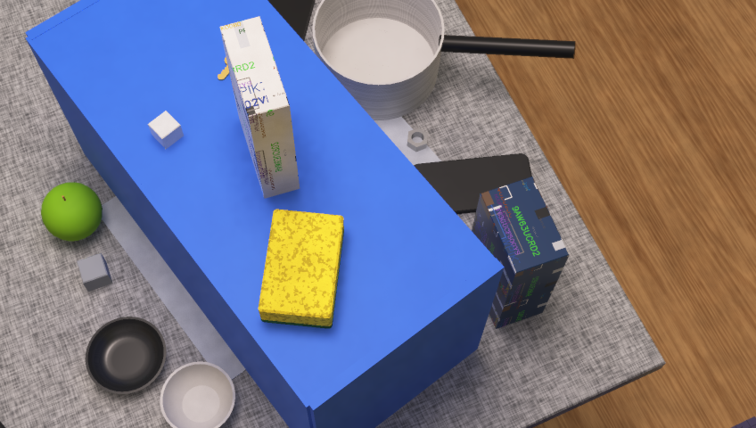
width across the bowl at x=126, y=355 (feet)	0.3
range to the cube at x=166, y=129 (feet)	3.6
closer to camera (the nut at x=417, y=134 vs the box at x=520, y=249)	box
